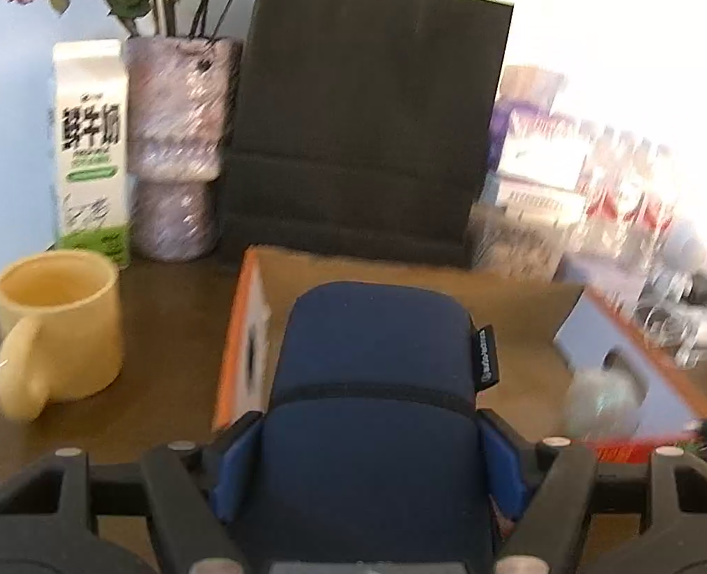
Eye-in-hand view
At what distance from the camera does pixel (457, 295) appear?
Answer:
0.476 metres
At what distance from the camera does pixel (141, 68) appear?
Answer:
0.451 metres
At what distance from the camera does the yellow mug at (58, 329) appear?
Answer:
0.299 metres
